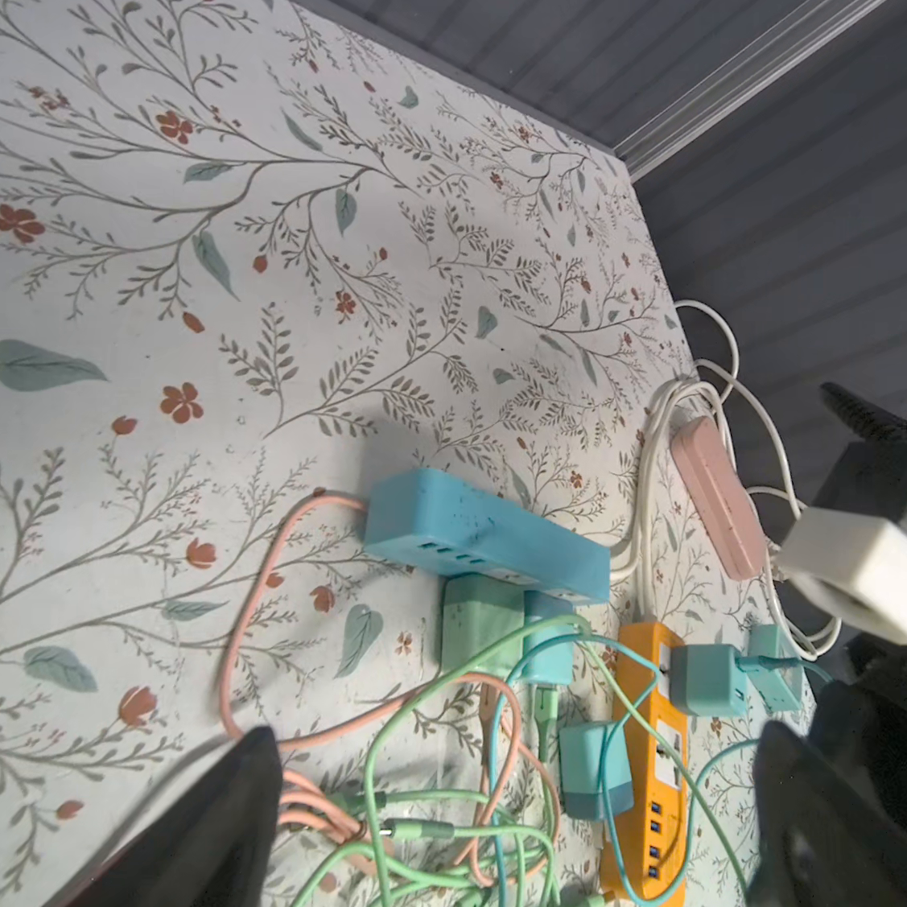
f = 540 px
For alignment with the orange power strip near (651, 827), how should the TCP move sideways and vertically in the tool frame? right 8.4 cm, down 26.1 cm
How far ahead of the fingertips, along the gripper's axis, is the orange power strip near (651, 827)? 13.5 cm
